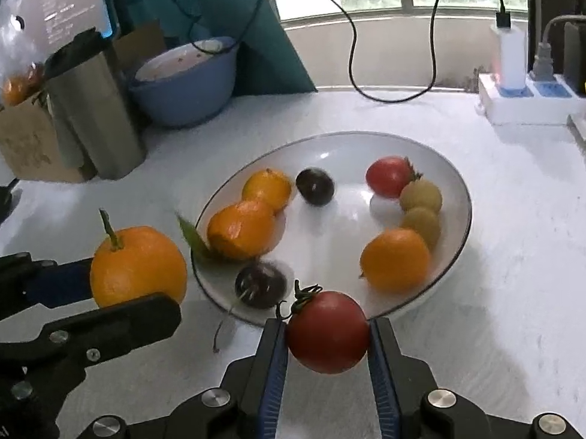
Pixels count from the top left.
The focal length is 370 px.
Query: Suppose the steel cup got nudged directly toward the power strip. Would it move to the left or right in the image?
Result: right
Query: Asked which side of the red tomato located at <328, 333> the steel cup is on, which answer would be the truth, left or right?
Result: left
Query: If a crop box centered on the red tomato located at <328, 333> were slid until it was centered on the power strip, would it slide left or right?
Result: right
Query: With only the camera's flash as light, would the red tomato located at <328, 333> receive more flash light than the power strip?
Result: yes
